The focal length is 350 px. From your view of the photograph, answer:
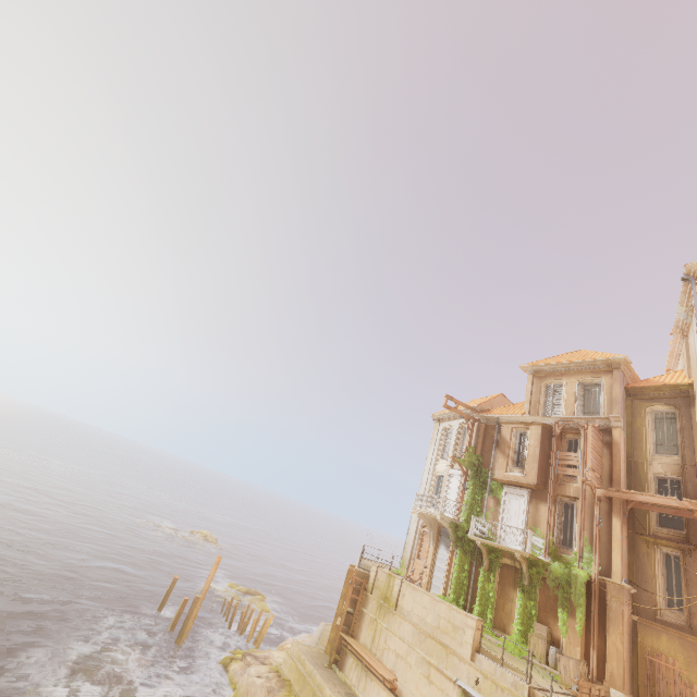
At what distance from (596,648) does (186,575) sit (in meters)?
39.8

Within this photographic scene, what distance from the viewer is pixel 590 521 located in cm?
1878

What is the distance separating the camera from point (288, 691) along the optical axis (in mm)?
18984

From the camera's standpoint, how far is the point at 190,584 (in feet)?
122

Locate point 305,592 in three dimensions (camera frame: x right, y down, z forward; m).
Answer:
(-6.28, 35.71, 50.91)

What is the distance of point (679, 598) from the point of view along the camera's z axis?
1511 centimetres

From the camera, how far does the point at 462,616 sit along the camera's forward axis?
15922mm

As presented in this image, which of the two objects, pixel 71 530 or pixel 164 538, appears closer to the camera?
pixel 71 530

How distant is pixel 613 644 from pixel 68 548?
44.7 meters

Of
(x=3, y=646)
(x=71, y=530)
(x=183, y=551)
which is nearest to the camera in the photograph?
(x=3, y=646)

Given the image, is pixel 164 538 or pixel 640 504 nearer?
pixel 640 504

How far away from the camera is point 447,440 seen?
1146 inches

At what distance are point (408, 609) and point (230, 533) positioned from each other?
236ft

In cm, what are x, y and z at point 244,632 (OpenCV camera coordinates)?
(-831, 2267, 2784)

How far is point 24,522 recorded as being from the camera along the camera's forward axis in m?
37.5

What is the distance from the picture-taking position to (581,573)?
17406 mm

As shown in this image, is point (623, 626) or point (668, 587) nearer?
point (623, 626)

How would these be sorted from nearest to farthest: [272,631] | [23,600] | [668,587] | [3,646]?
[668,587] < [3,646] < [23,600] < [272,631]

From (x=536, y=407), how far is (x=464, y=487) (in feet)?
24.3

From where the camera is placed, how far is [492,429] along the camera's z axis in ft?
84.0

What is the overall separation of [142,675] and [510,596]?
20720 millimetres

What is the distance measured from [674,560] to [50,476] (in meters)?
89.8

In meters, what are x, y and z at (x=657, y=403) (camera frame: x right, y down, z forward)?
(18.29, 3.26, 20.64)
